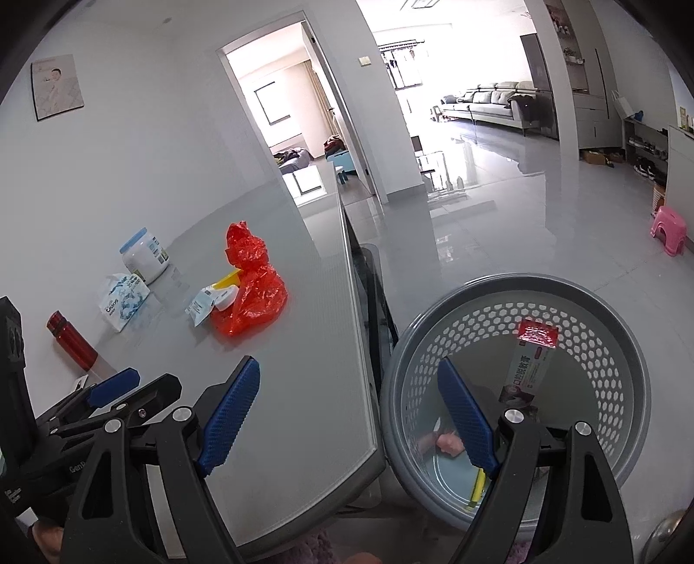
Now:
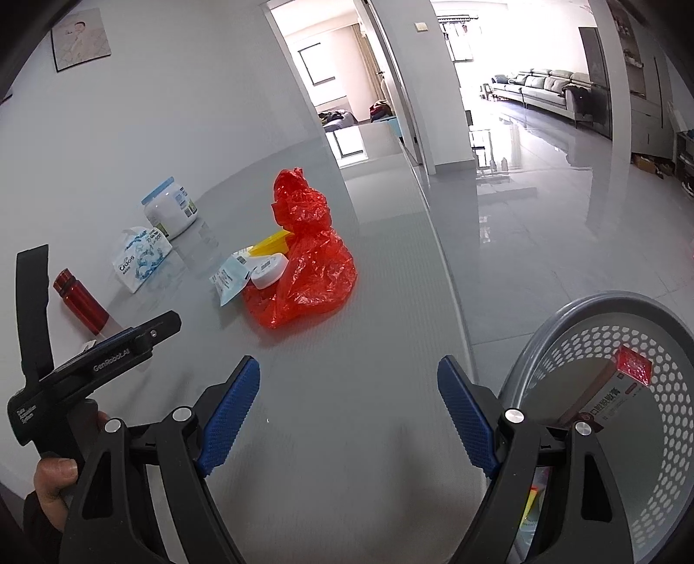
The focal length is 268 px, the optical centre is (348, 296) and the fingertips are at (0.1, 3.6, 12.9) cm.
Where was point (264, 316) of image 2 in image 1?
[225, 329]
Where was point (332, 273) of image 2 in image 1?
[270, 294]
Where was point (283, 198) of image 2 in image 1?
[233, 245]
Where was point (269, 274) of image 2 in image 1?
[227, 300]
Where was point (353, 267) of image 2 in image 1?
[284, 289]
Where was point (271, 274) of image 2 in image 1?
[228, 299]
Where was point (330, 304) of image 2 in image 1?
[269, 316]
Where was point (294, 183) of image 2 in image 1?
[240, 233]
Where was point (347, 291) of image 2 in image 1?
[280, 306]
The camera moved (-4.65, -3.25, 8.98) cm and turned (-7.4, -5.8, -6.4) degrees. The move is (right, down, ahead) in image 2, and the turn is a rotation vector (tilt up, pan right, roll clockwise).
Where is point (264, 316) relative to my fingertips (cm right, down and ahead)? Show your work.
Same point in image 1: (225, 329)
Lens distortion: small
Without the rotation = (225, 329) rotated by (7.4, 5.8, 6.4) degrees = (256, 282)
Shift in y = 282 - 316 = -34 px
Pixels from centre = 282 - 296 = -14 px
Depth = (focal length · move down - pixels from centre · move ahead) / shift = (268 · (-3.25) - (-14) · 8.98) / (-34) = (-871 - (-125.72)) / (-34) = -745.28 / (-34) = 21.9 cm
Right of the camera ≈ -7.1 cm
Down from the camera ≈ 1.7 cm
Offset = (right, down, depth) - fingertips = (-7.1, 1.7, 21.9) - (0.1, 3.6, 12.9) = (-7.2, -1.9, 9.0) cm
Between the fingers? no
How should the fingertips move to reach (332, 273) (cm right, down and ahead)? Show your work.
Same point in image 1: (270, 294)
Lens distortion: too large to triangulate
Depth by eye ≈ 23.3 cm
Right of the camera = (x - centre x) · depth / focal length = (332 - 348) · 23.3 / 268 = -1.4 cm
Down from the camera = (y - centre y) · depth / focal length = (273 - 296) · 23.3 / 268 = -2.0 cm
Offset = (right, down, depth) - fingertips = (-1.4, -2.0, 23.3) - (0.1, 3.6, 12.9) = (-1.5, -5.6, 10.4) cm
Between the fingers? no
